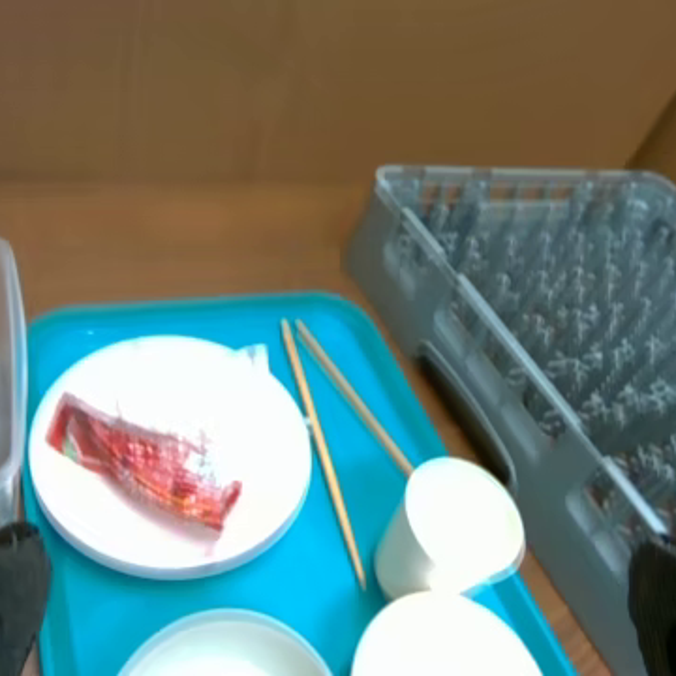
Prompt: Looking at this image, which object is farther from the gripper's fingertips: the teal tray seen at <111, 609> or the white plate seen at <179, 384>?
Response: white plate

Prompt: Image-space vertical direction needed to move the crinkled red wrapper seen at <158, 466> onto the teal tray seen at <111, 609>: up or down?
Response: down

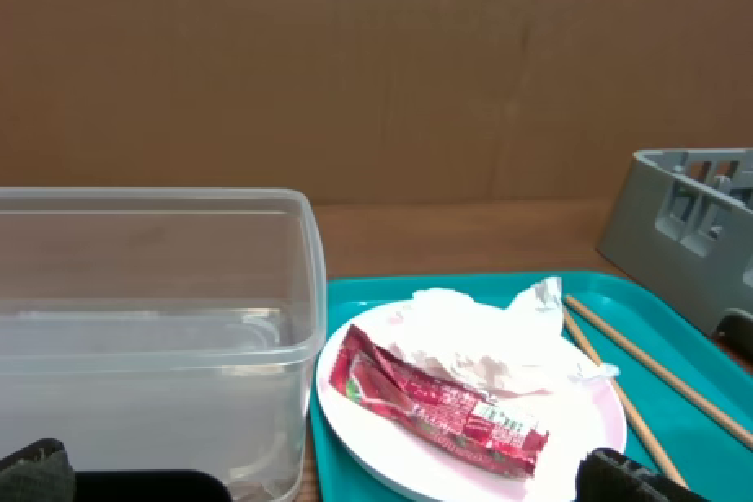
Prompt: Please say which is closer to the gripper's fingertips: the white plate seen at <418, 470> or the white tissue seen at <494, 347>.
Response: white plate

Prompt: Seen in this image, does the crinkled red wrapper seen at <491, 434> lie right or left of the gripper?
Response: right

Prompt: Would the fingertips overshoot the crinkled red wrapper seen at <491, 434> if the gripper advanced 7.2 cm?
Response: no

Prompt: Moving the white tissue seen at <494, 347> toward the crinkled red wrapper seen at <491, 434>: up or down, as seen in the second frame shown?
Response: down

